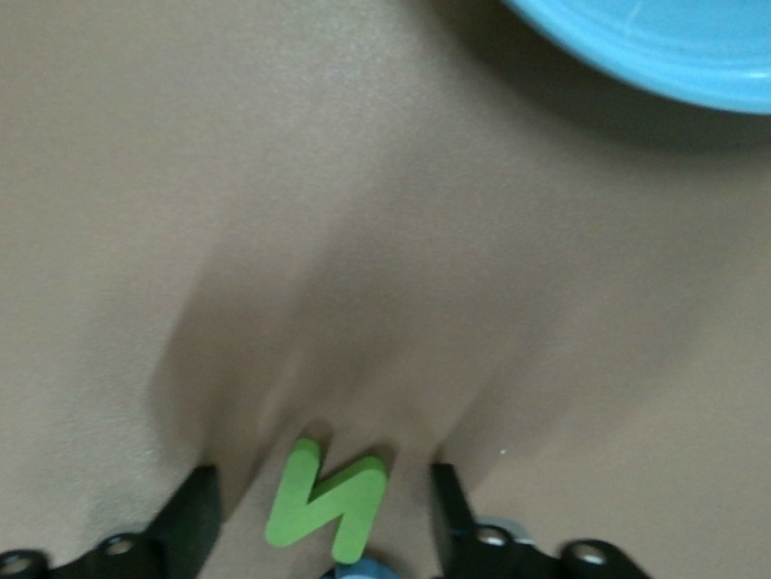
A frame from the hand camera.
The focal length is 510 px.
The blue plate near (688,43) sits 12.5 cm from the camera.
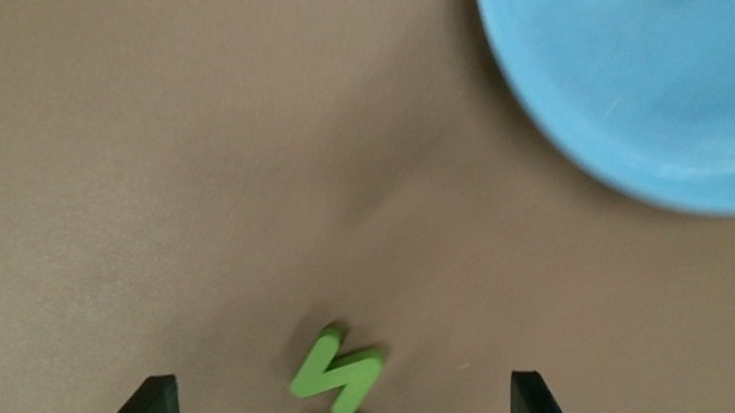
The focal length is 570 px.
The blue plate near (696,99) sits 21.3 cm from the camera.
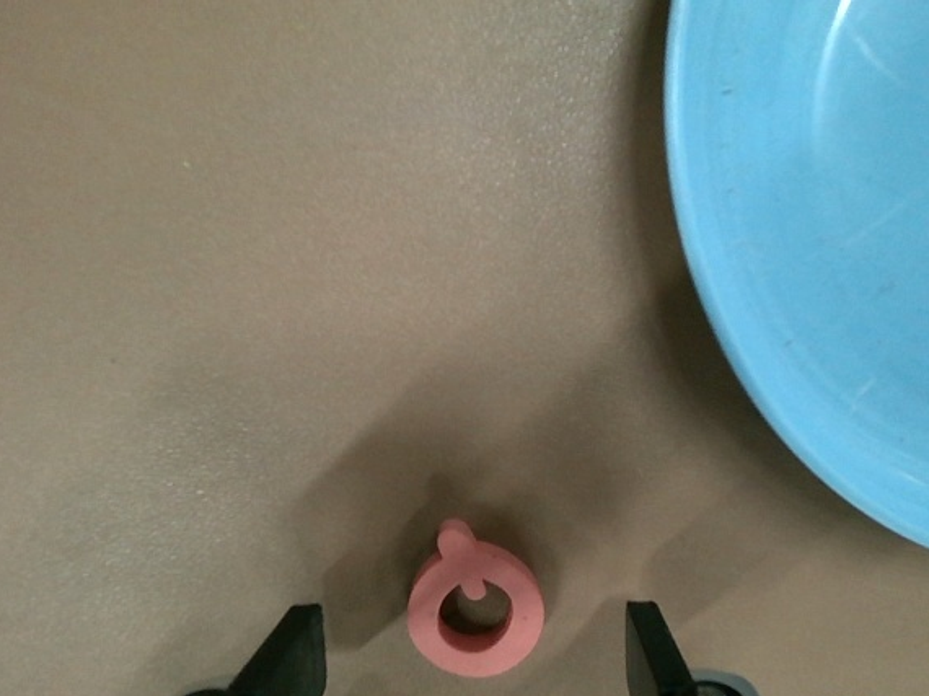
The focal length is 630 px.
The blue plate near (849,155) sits 13.7 cm from the camera.
